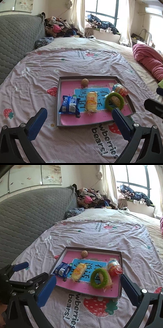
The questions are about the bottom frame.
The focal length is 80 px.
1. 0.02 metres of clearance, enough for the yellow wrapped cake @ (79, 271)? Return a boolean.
false
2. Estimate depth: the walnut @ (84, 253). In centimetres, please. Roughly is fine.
Its depth is about 39 centimetres.
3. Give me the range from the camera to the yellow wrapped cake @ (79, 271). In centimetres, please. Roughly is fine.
It's 31 centimetres away.
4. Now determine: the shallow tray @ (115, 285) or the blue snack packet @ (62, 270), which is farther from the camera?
The blue snack packet is more distant.
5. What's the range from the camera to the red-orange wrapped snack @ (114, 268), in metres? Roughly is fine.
Roughly 0.27 metres from the viewpoint.
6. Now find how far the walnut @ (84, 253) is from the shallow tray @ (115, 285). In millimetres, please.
Best guess: 212 millimetres.
